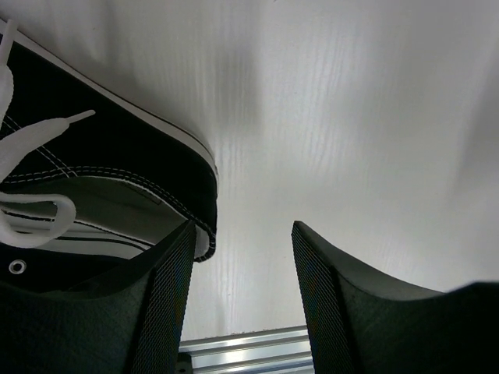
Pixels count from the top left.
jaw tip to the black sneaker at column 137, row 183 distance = 5 centimetres
